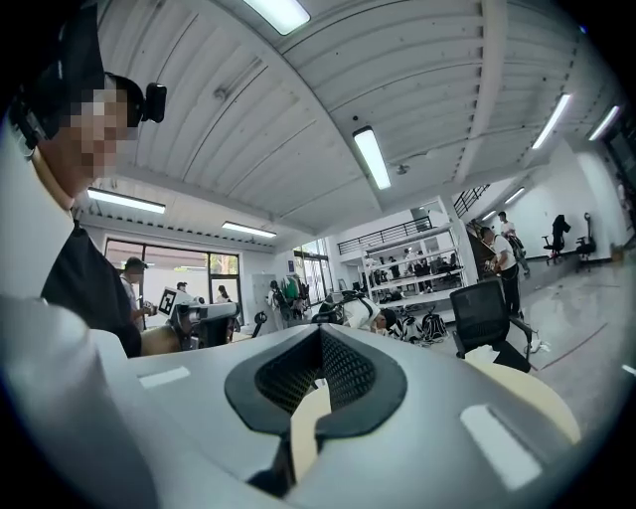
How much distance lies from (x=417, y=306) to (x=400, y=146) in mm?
3221

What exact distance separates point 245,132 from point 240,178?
75.3 cm

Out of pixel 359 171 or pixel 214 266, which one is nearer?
pixel 359 171

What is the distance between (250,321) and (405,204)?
5.031m

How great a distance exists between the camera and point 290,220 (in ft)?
11.293

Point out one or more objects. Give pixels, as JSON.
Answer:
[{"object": "beige tabletop", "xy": [532, 399]}, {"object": "black chair", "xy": [486, 317]}]

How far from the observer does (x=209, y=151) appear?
129.3cm

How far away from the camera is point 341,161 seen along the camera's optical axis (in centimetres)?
190.3

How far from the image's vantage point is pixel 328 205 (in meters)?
3.080

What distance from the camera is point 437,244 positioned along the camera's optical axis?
6909 mm

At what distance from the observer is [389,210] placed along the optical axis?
3306mm

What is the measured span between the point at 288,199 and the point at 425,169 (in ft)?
8.479

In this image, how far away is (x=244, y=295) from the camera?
13.157 ft

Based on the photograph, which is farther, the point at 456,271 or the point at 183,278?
the point at 183,278

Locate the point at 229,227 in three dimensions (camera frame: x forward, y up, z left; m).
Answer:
(2.408, 0.441, 1.590)

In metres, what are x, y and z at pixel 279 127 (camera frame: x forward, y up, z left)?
(1.267, 1.289, 0.405)

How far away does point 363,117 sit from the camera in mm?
1263
